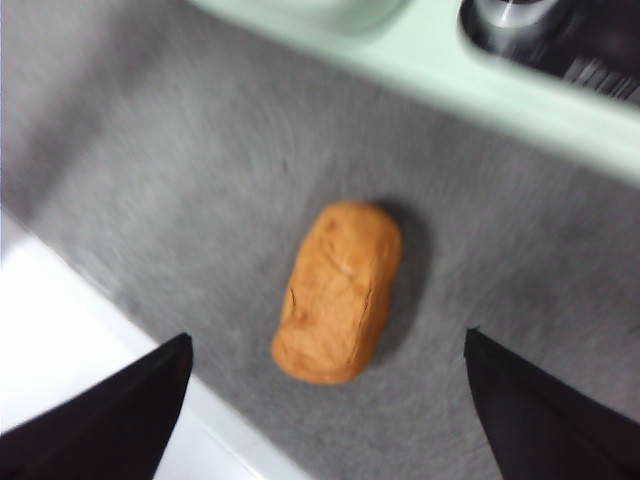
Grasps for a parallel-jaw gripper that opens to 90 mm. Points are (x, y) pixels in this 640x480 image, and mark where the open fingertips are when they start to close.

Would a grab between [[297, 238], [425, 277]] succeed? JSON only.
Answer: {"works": true}

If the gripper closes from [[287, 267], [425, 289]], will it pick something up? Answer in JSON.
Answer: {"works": true}

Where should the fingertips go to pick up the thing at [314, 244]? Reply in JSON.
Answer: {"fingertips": [[292, 235], [413, 348]]}

